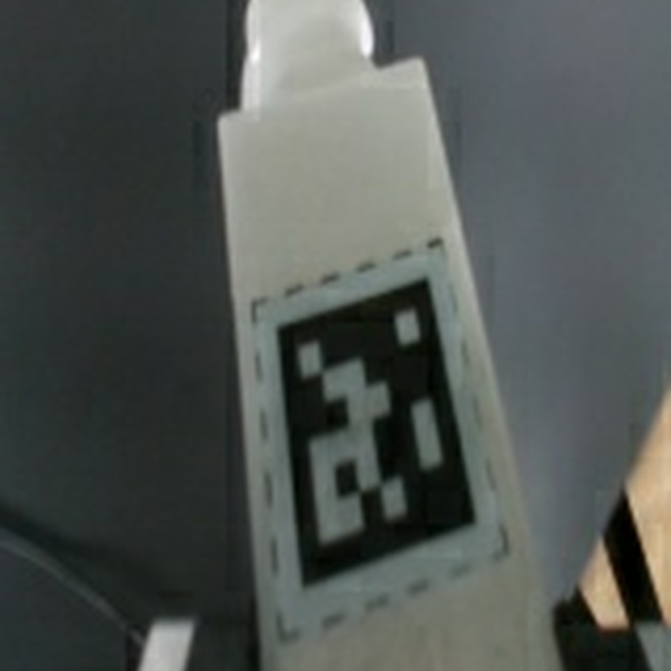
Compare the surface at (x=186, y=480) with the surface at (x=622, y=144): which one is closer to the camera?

It's the surface at (x=622, y=144).

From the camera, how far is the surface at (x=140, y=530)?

Roughly 0.35 m.

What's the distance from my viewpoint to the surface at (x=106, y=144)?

Approximately 0.24 m.

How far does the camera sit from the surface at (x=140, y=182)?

Roughly 0.25 m from the viewpoint.

